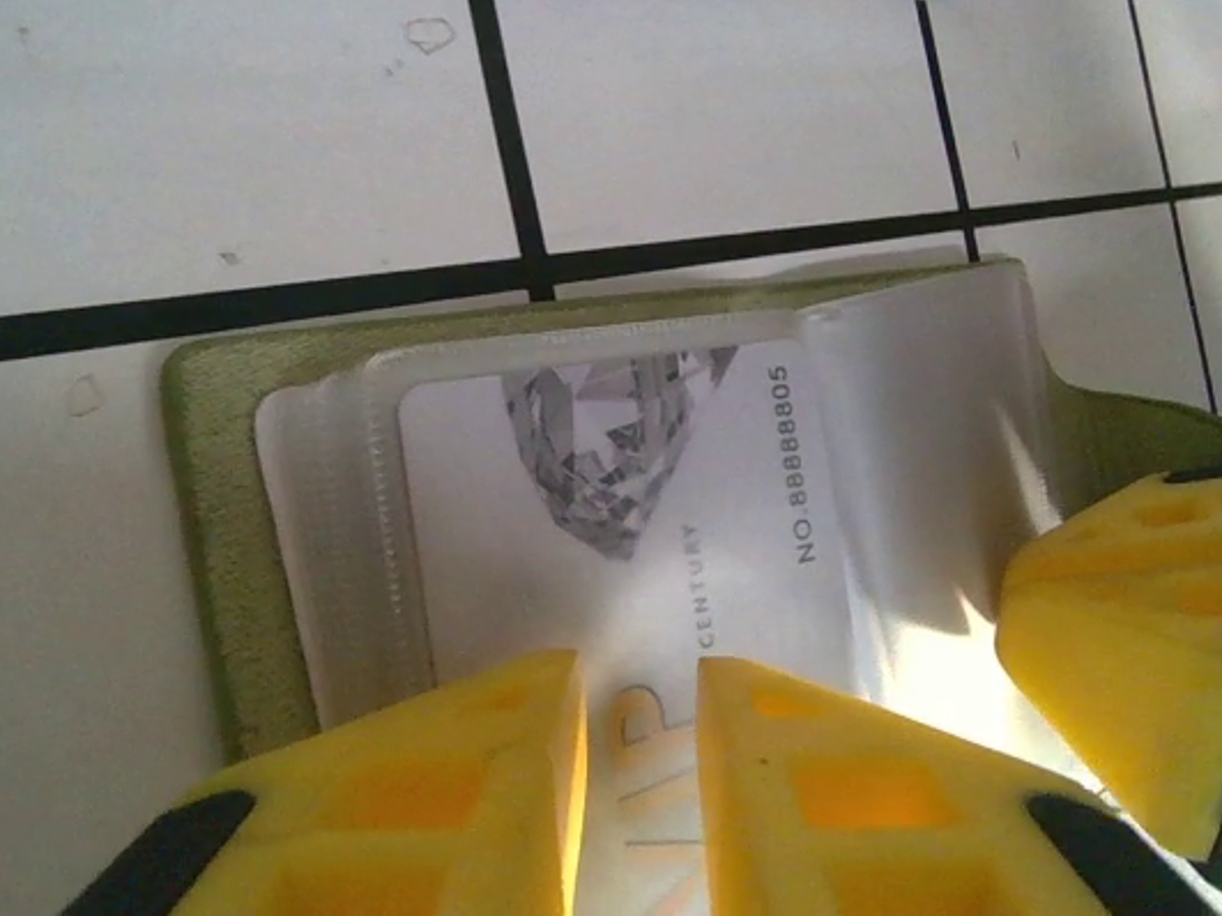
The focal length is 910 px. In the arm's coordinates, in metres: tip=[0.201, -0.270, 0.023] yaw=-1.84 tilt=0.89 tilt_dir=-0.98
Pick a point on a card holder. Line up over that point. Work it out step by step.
Card holder: at (212, 505)
Where the gripper would land: (605, 693)
Offset right in the picture ~ -0.039 m
Offset up in the picture ~ 0.019 m
Picture right, in the arm's axes = (cos(yaw), sin(yaw)) = (cos(-1.84), sin(-1.84)) = (-0.266, -0.964)
Picture up, in the arm's axes = (-sin(yaw), cos(yaw)) = (0.964, -0.266)
Move = offset right * picture right + offset up * picture up = -0.039 * (-0.266, -0.964) + 0.019 * (0.964, -0.266) = (0.029, 0.033) m
Target = tip + move = (0.201, -0.270) + (0.029, 0.033) = (0.230, -0.237) m
Distance to move = sqrt(0.029**2 + 0.033**2) = 0.044 m
Already lined up (within 0.02 m)? 0.044 >= 0.02, so no
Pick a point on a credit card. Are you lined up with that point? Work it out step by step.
Credit card: at (647, 479)
Where the gripper would land: (605, 693)
Offset right in the picture ~ 0.005 m
Offset up in the picture ~ 0.023 m
Picture right, in the arm's axes = (cos(yaw), sin(yaw)) = (cos(-1.84), sin(-1.84)) = (-0.266, -0.964)
Picture up, in the arm's axes = (-sin(yaw), cos(yaw)) = (0.964, -0.266)
Move = offset right * picture right + offset up * picture up = 0.005 * (-0.266, -0.964) + 0.023 * (0.964, -0.266) = (0.021, -0.011) m
Target = tip + move = (0.201, -0.270) + (0.021, -0.011) = (0.222, -0.281) m
Distance to move = sqrt(0.021**2 + (-0.011)**2) = 0.024 m
Lined up (within 0.02 m)? 0.024 >= 0.02, so no
